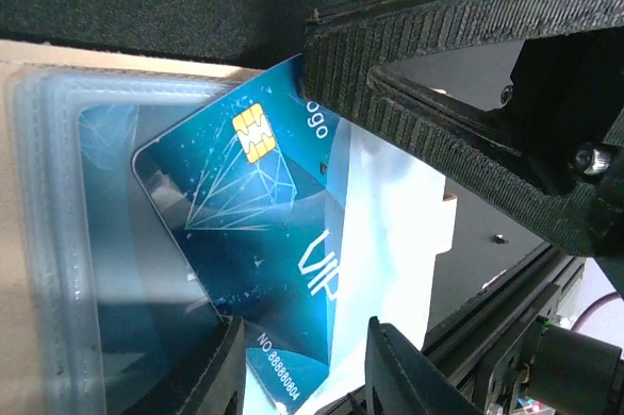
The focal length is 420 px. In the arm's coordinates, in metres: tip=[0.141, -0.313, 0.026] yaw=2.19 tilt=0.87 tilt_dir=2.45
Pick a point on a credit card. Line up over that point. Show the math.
Credit card: pixel (263, 249)
Going straight down, the gripper lands at: (262, 320)
Offset right in the image ≈ -0.001 m
Offset up in the image ≈ 0.019 m
Image right, in the arm's axes = (cos(yaw), sin(yaw)) = (cos(2.19), sin(2.19)) = (-0.580, 0.814)
Image up, in the arm's axes = (-sin(yaw), cos(yaw)) = (-0.814, -0.580)
Move = offset right × image right + offset up × image up = -0.001 × (-0.580, 0.814) + 0.019 × (-0.814, -0.580) = (-0.015, -0.012) m
Goal = tip + move = (0.141, -0.313) + (-0.015, -0.012) = (0.126, -0.325) m
Length of the move = √((-0.015)² + (-0.012)²) = 0.019 m
Already lined up (within 0.02 m)? 0.019 < 0.02, so yes
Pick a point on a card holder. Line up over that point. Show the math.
Card holder: pixel (59, 228)
Going straight down, the gripper lands at: (262, 320)
Offset right in the image ≈ -0.042 m
Offset up in the image ≈ 0.034 m
Image right, in the arm's axes = (cos(yaw), sin(yaw)) = (cos(2.19), sin(2.19)) = (-0.580, 0.814)
Image up, in the arm's axes = (-sin(yaw), cos(yaw)) = (-0.814, -0.580)
Move = offset right × image right + offset up × image up = -0.042 × (-0.580, 0.814) + 0.034 × (-0.814, -0.580) = (-0.003, -0.054) m
Goal = tip + move = (0.141, -0.313) + (-0.003, -0.054) = (0.138, -0.367) m
Length of the move = √((-0.003)² + (-0.054)²) = 0.054 m
Already lined up (within 0.02 m)? 0.054 ≥ 0.02, so no
